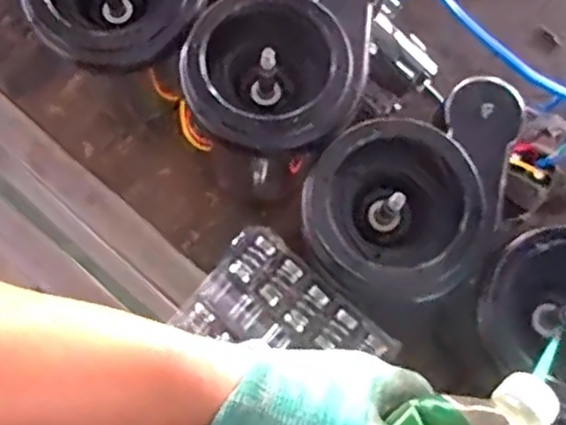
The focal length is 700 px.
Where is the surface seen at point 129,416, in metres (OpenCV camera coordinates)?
(-0.073, 0.097, 0.337)

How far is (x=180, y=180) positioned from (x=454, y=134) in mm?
268

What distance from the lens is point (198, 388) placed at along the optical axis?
0.33 meters

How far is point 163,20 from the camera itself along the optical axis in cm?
46.9

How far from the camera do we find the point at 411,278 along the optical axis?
0.43m

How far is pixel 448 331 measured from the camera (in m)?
0.62

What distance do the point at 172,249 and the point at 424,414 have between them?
0.32m

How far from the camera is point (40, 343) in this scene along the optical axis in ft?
1.06

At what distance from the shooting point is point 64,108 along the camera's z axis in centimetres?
65.7

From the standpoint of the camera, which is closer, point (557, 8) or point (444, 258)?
point (444, 258)

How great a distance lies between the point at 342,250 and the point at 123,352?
0.546ft

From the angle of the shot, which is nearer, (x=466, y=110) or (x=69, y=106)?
(x=466, y=110)

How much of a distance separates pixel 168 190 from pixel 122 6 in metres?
0.17

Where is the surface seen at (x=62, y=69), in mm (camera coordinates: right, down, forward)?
(-210, -136, 660)

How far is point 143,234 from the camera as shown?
2.059ft

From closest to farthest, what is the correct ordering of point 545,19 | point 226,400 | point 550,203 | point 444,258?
1. point 226,400
2. point 444,258
3. point 550,203
4. point 545,19

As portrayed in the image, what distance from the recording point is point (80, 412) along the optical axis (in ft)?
1.10

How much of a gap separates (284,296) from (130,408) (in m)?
0.27

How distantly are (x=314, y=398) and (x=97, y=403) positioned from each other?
102 millimetres

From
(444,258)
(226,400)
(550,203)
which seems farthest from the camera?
(550,203)

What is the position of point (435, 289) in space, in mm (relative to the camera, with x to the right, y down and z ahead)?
(93, 47, 435)

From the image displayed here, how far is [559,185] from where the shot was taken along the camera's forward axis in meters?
0.55

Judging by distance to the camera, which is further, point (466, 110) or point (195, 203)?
point (195, 203)
